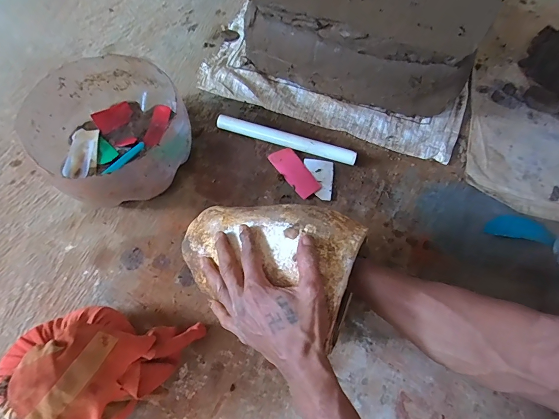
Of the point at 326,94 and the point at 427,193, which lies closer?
the point at 427,193

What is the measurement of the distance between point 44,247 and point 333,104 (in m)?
0.566

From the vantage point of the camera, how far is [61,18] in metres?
0.778

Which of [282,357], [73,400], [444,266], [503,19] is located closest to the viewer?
[282,357]

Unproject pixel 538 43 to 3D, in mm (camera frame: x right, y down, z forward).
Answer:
(543, -348, 712)

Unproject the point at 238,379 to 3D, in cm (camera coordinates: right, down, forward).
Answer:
(-5.7, 24.0, 47.8)

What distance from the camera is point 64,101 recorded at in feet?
1.916

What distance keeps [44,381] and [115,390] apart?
0.236 ft

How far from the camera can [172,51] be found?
0.743m

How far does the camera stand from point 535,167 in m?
0.607

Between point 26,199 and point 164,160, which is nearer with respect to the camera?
point 164,160

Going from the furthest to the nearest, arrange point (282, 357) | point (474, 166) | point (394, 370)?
1. point (474, 166)
2. point (394, 370)
3. point (282, 357)

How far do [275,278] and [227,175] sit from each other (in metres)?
0.293

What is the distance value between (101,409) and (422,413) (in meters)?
0.405

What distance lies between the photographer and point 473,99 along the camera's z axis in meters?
0.677

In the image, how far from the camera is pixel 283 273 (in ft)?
1.211

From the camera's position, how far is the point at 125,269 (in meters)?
0.536

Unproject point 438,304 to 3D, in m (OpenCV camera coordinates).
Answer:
(0.170, 0.101, 0.363)

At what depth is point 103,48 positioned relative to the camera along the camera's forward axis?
0.736 metres

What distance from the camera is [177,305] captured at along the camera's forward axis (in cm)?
51.7

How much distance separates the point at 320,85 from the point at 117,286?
506 mm

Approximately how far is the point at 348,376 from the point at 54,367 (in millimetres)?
362

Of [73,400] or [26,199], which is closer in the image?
[73,400]
